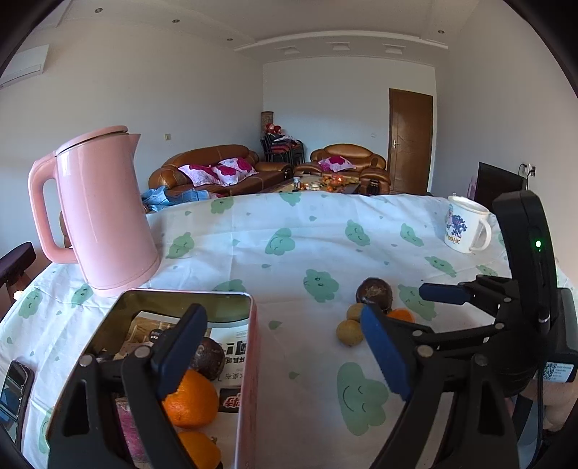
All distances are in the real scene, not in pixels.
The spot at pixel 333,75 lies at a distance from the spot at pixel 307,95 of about 0.7 m.
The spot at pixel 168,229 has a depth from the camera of 0.4 m.
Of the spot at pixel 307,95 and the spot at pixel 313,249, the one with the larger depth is the spot at pixel 307,95.
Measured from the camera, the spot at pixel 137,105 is 1.7 m away.
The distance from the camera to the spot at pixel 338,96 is 3.4 m.
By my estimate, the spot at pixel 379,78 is 2.9 m from the camera.
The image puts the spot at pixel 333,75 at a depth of 3.2 m.
